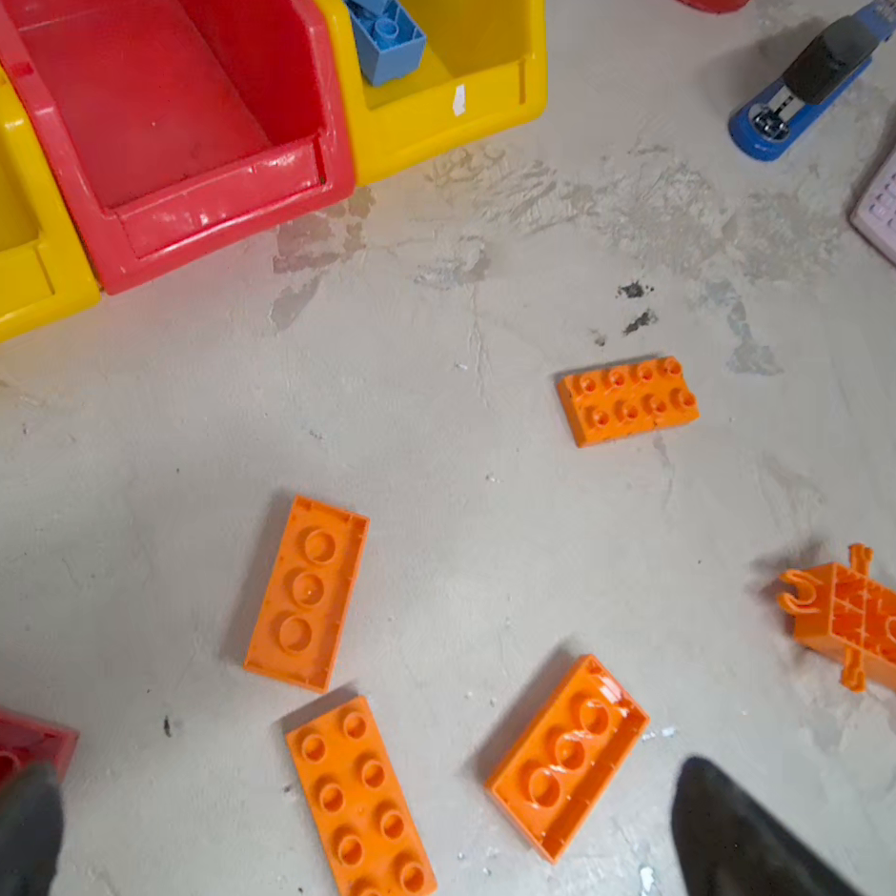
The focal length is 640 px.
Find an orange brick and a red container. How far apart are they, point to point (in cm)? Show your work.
Orange brick: at (385, 879), depth ≈ 21.9 cm
Red container: at (150, 21), depth ≈ 34.4 cm
Difference across the image ≈ 36.7 cm
Depth difference = 34.4 - 21.9 = 12.5 cm
Distance = sqrt(difference across the image^2 + depth difference^2) = sqrt(36.7^2 + 12.5^2) = 38.8 cm
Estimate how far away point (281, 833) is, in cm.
22.6
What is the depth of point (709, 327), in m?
0.344
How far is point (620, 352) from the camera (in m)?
0.327
